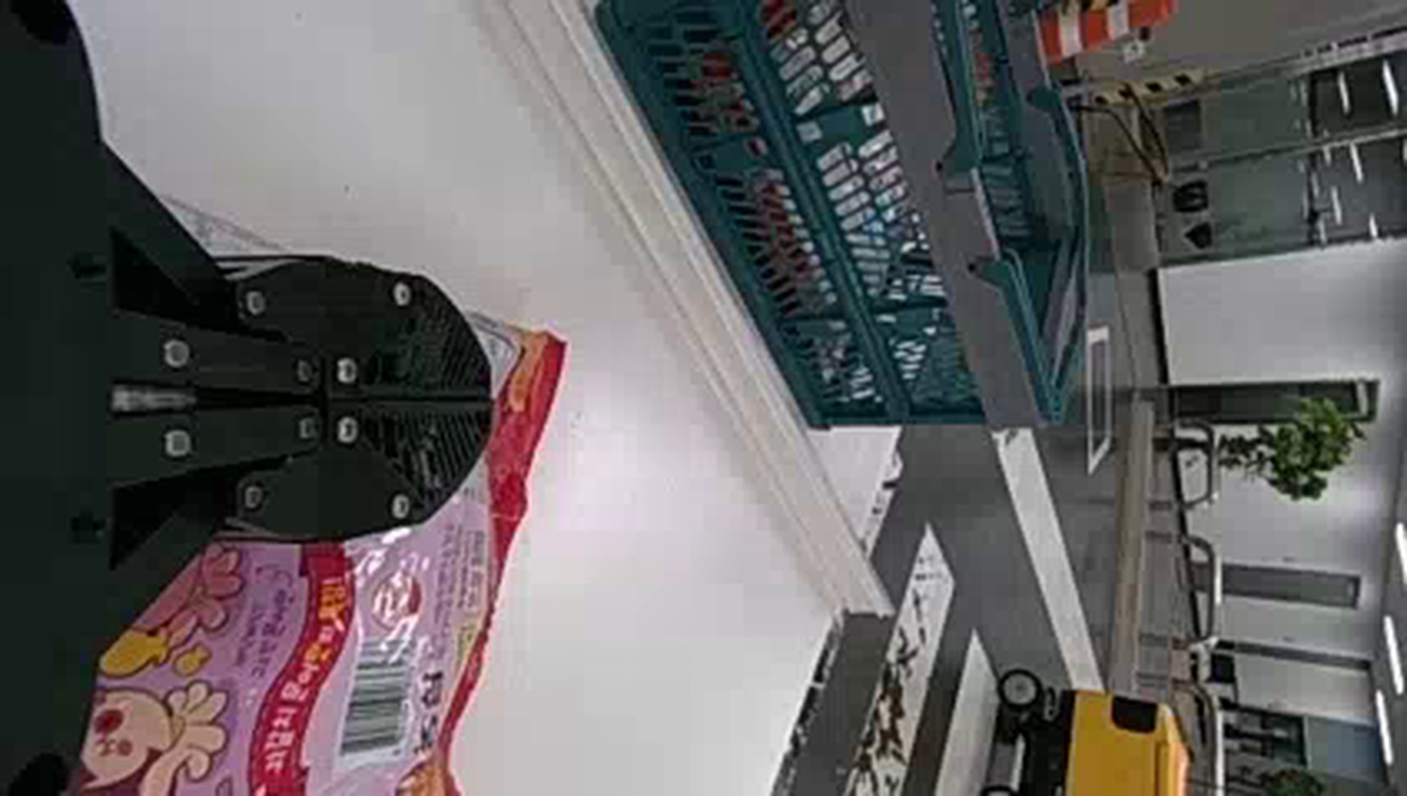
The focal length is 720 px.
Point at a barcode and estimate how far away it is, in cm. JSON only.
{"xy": [373, 728], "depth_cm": 19.3}
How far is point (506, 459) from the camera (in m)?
0.26
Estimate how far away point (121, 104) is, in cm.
20.5
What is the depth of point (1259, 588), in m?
10.38
